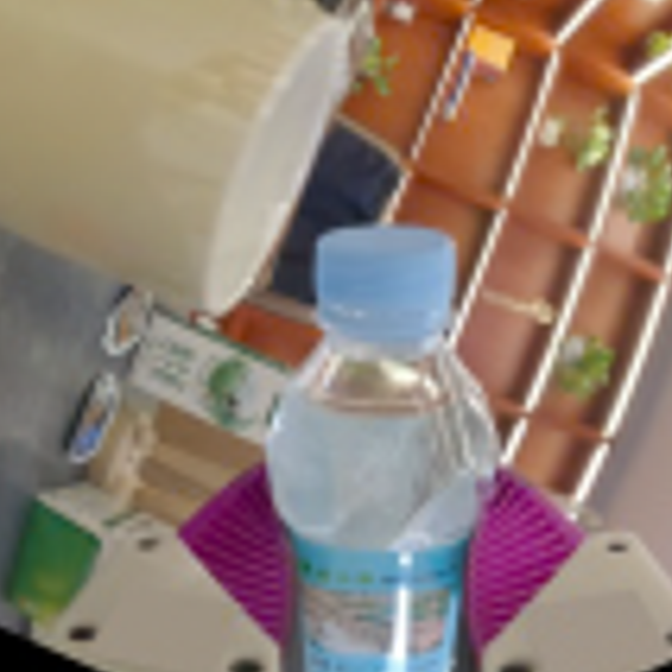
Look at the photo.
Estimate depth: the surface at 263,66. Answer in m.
Looks like 0.094 m.
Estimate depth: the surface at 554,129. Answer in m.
Looks like 2.444 m.
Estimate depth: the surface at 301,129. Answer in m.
Looks like 0.142 m.
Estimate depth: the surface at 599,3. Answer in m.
Looks like 1.866 m.
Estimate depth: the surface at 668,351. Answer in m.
Looks like 2.545 m.
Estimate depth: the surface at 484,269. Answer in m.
Looks like 2.565 m.
